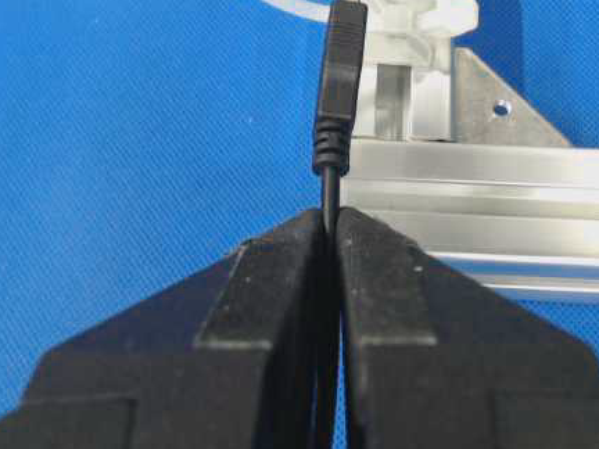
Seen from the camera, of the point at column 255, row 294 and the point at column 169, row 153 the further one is the point at column 169, row 153.
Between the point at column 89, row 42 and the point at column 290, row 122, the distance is 6.4cm.
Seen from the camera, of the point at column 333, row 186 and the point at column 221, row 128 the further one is the point at column 221, row 128.
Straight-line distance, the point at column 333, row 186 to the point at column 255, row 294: 6.1cm.
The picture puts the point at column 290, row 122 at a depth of 24.6cm.
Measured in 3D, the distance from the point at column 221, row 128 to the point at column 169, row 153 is 1.5cm.
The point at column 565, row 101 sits 24.4cm from the camera.
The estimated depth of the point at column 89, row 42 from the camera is 26.1cm.
